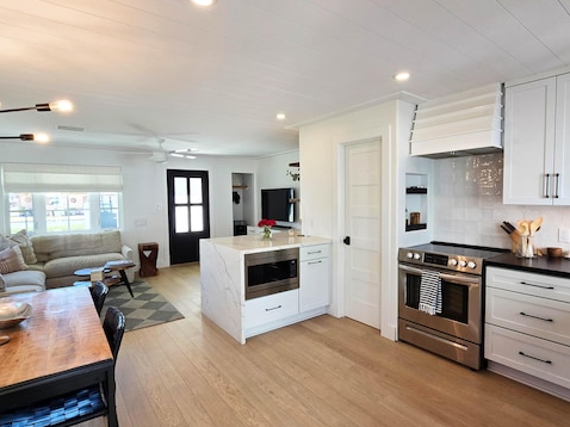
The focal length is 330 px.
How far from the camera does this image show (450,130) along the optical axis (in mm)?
2928

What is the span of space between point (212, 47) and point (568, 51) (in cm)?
239

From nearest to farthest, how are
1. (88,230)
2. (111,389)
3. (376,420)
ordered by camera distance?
1. (111,389)
2. (376,420)
3. (88,230)

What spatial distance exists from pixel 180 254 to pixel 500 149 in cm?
625

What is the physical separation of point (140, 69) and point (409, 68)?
79.0 inches

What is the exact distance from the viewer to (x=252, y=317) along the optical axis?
10.7 ft

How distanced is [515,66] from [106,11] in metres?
2.72

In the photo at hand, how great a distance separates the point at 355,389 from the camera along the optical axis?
7.99ft

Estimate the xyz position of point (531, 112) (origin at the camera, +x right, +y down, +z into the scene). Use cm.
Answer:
(200, -82, 259)

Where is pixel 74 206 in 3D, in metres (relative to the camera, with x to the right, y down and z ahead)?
(-3.82, -0.12, 6.05)

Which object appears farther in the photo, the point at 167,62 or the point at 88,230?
the point at 88,230

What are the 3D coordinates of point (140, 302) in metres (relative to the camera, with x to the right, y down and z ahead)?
(-2.02, 1.24, 4.61)

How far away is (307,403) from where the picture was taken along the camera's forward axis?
2.29m

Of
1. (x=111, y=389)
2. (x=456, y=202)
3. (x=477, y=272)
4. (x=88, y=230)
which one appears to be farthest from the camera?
(x=88, y=230)

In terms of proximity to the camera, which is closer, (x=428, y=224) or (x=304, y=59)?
(x=304, y=59)

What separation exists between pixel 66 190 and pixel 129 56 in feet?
15.1

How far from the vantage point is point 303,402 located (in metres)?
2.31

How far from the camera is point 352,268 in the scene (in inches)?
147

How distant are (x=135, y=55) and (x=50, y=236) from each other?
4.67 m

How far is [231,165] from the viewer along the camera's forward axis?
7.72m

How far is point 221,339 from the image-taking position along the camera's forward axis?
3.34m

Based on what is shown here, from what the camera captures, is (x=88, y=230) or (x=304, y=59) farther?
(x=88, y=230)

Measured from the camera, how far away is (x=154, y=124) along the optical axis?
4238mm
